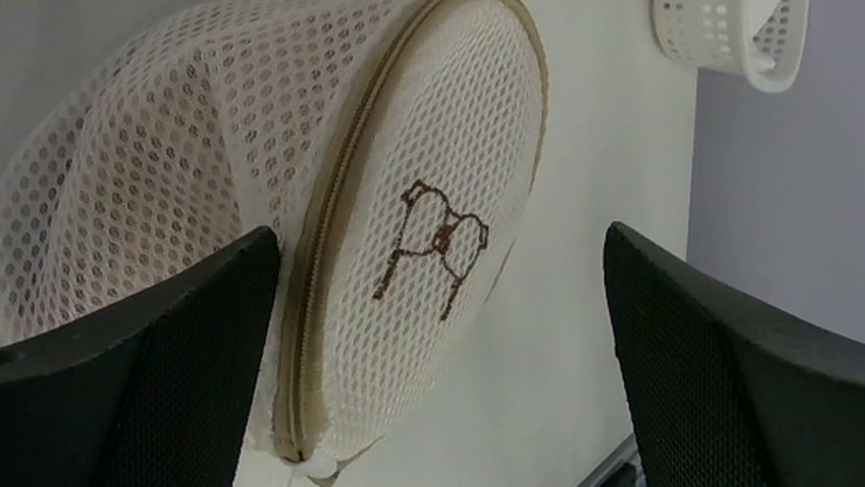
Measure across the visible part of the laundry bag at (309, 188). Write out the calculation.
True size ~ 16.6 cm
Edge pixels: (78, 87), (500, 273)
Apparent size = sqrt((500 - 78)**2 + (273 - 87)**2) = 461 px
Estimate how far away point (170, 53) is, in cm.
18.2
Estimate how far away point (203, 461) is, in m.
0.104
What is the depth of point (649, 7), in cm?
57.1
